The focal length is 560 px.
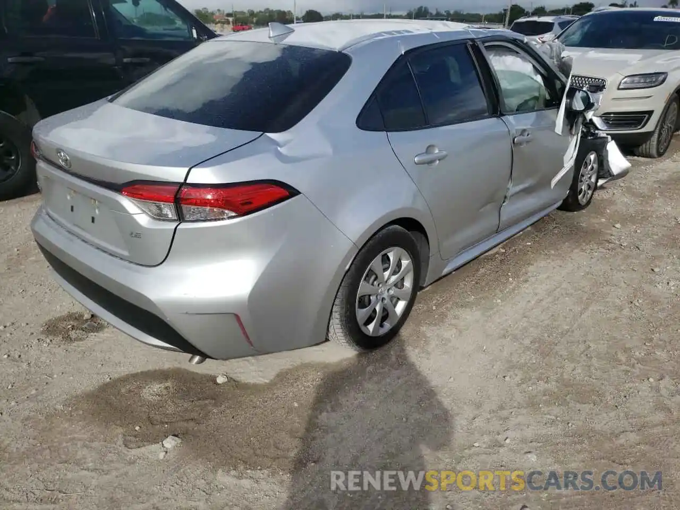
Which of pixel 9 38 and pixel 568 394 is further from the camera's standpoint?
pixel 9 38

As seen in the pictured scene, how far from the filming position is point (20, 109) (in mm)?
5023

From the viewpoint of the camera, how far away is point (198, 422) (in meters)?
2.57

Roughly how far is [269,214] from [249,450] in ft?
3.38

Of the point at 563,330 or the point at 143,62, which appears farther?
the point at 143,62

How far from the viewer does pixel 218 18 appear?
17.6 m

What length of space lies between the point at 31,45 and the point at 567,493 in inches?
212

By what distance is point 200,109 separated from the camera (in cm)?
262

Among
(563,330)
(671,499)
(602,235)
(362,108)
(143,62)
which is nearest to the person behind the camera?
(671,499)

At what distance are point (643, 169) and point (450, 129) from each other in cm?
462

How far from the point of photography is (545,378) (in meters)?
2.89

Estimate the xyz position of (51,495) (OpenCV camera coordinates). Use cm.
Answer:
(-113, 94, 218)

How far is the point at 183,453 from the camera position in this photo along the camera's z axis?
2.40 m

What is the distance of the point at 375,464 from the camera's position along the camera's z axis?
7.72ft

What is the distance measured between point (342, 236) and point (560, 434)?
4.36 ft

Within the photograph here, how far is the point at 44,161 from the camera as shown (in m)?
2.71

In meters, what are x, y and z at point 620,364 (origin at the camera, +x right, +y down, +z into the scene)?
(1.51, 0.59, 3.00)

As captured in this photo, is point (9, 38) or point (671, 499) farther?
point (9, 38)

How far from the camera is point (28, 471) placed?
7.50 feet

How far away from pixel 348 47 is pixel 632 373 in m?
2.25

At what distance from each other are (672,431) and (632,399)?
238 millimetres

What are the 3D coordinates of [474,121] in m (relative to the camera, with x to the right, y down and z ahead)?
(0.78, -0.78, 3.27)

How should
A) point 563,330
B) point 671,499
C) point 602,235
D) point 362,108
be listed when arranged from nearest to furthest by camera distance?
point 671,499 → point 362,108 → point 563,330 → point 602,235
